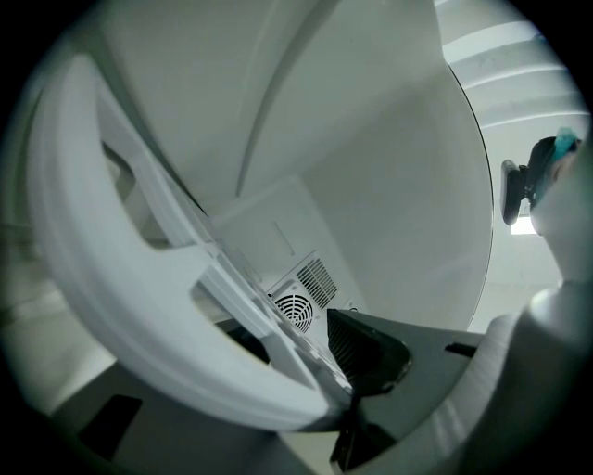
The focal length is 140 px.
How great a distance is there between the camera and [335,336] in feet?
0.277

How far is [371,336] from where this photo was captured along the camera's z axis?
53 millimetres

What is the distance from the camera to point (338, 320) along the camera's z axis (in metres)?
0.080

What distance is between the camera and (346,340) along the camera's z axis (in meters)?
0.072
